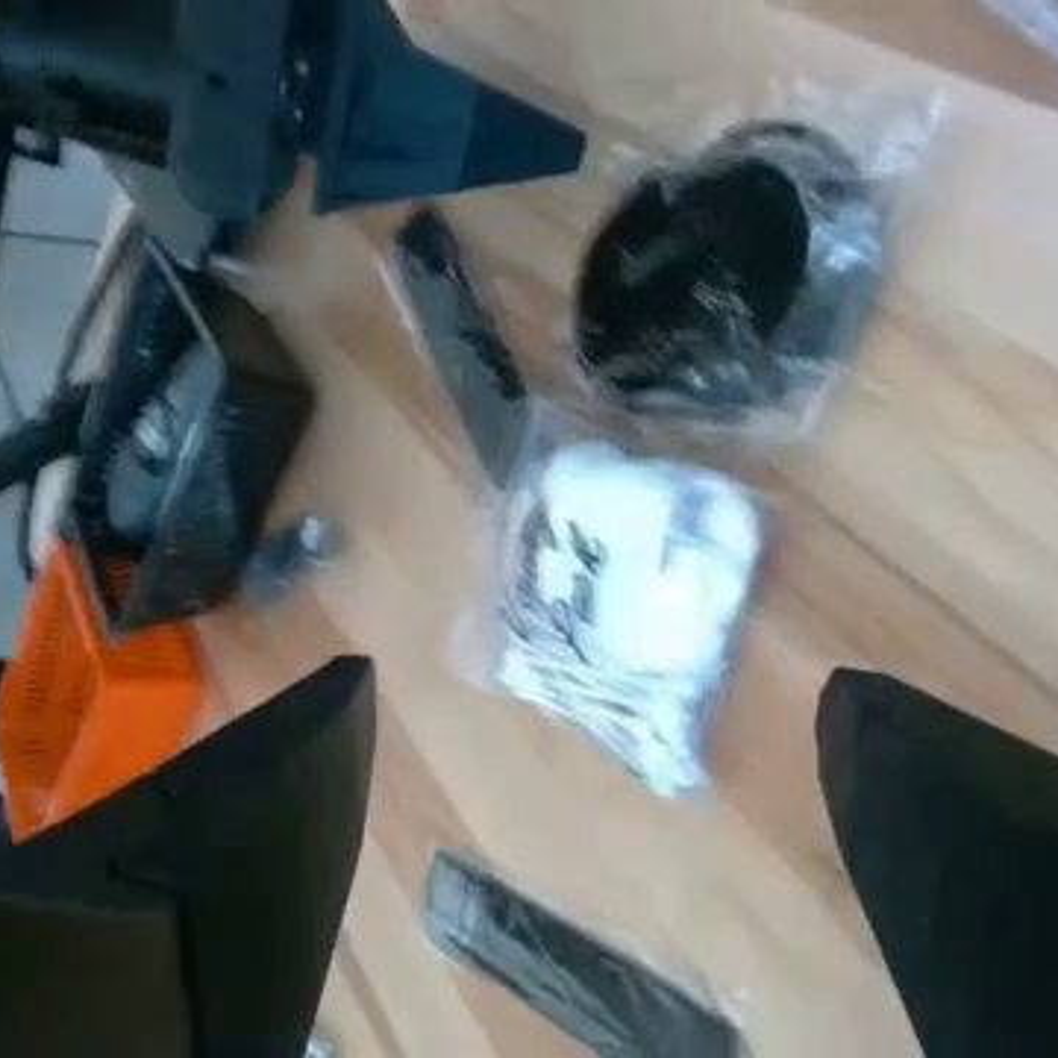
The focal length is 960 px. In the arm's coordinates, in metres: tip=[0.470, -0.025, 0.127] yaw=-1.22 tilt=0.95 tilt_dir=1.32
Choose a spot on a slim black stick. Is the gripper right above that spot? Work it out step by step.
Slim black stick: at (462, 324)
Spot straight below the gripper: (1049, 673)
Gap right in the image ≈ -0.183 m
Gap up in the image ≈ 0.119 m
Image right, in the arm's axes = (cos(yaw), sin(yaw)) = (cos(-1.22), sin(-1.22)) = (0.344, -0.939)
Image up, in the arm's axes = (-sin(yaw), cos(yaw)) = (0.939, 0.344)
Move = gap right · image right + gap up · image up = -0.183 · (0.344, -0.939) + 0.119 · (0.939, 0.344) = (0.049, 0.213) m
Goal = tip + move = (0.470, -0.025) + (0.049, 0.213) = (0.519, 0.188) m
Length of the move = √(0.049² + 0.213²) = 0.219 m
Lined up (within 0.02 m)? 0.219 ≥ 0.02, so no
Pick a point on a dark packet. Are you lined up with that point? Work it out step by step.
Dark packet: at (727, 254)
Spot straight below the gripper: (1049, 673)
Gap right in the image ≈ -0.066 m
Gap up in the image ≈ 0.106 m
Image right, in the arm's axes = (cos(yaw), sin(yaw)) = (cos(-1.22), sin(-1.22)) = (0.344, -0.939)
Image up, in the arm's axes = (-sin(yaw), cos(yaw)) = (0.939, 0.344)
Move = gap right · image right + gap up · image up = -0.066 · (0.344, -0.939) + 0.106 · (0.939, 0.344) = (0.077, 0.098) m
Goal = tip + move = (0.470, -0.025) + (0.077, 0.098) = (0.547, 0.073) m
Length of the move = √(0.077² + 0.098²) = 0.125 m
Lined up (within 0.02 m)? 0.125 ≥ 0.02, so no
